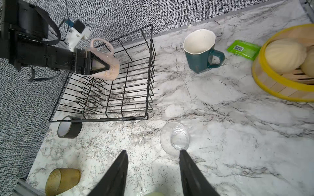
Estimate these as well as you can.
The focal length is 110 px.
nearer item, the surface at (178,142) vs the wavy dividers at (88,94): surface at (178,142)
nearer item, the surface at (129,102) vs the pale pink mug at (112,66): pale pink mug at (112,66)
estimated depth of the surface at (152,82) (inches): 18.1
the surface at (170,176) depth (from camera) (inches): 12.1
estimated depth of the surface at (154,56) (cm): 51.0
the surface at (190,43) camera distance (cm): 33.7
